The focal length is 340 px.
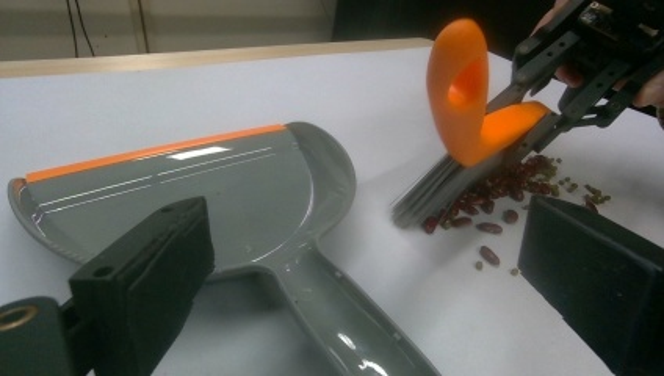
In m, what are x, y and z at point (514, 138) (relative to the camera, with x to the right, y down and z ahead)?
(0.114, -0.031, 0.212)

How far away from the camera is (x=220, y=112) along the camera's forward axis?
0.30 meters

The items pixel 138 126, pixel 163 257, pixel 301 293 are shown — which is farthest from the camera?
pixel 138 126

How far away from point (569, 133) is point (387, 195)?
0.957 feet

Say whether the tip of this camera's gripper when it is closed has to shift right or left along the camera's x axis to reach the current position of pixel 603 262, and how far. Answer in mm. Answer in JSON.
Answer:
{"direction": "right", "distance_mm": 44}

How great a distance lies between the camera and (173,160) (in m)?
0.23

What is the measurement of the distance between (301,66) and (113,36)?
1142mm

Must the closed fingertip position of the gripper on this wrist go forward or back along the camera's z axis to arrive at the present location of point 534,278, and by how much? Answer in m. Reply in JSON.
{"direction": "back", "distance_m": 0.028}

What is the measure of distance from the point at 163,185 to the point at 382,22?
141.6 centimetres

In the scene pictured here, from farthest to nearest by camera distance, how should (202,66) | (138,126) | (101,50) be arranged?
1. (101,50)
2. (202,66)
3. (138,126)

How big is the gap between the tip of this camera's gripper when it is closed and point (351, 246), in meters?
0.10

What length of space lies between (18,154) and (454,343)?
286 millimetres

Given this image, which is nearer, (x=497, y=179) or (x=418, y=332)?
(x=418, y=332)

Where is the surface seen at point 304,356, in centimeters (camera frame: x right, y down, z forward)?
(-1.2, 7.5, 15.0)

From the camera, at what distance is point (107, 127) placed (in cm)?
25.5

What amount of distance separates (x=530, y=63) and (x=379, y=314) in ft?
0.65

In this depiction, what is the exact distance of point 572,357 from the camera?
6.78 inches

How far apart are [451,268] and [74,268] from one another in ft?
0.67

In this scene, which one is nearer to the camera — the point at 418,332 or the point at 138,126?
the point at 418,332

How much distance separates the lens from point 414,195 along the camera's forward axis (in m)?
0.23

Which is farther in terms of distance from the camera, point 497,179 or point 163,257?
point 497,179

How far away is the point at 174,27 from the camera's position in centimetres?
131.9

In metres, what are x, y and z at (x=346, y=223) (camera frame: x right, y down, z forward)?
(0.009, 0.023, 0.222)

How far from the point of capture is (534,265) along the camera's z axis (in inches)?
3.35

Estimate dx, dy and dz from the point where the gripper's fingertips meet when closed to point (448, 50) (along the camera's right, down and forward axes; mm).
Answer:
(39, -64, 27)

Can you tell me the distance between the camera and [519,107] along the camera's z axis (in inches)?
8.66

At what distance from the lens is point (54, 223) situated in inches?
7.07
